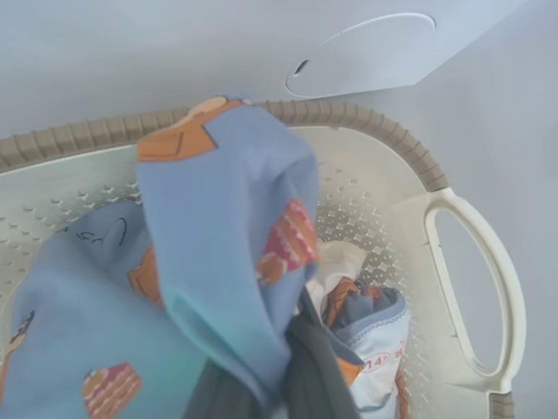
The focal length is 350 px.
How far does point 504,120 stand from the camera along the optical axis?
35.7 cm

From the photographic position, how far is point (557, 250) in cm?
33.8

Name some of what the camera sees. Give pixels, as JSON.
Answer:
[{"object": "light blue printed cloth", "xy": [226, 241]}]

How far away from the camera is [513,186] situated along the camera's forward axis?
338 mm

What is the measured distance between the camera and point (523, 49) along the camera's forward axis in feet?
1.259

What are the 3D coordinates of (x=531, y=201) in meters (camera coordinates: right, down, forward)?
(0.247, -0.008, 0.340)

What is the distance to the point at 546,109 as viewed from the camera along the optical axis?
373mm

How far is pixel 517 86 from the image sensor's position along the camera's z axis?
1.217 ft

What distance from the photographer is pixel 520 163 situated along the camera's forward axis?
1.141ft

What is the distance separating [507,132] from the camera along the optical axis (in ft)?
1.161
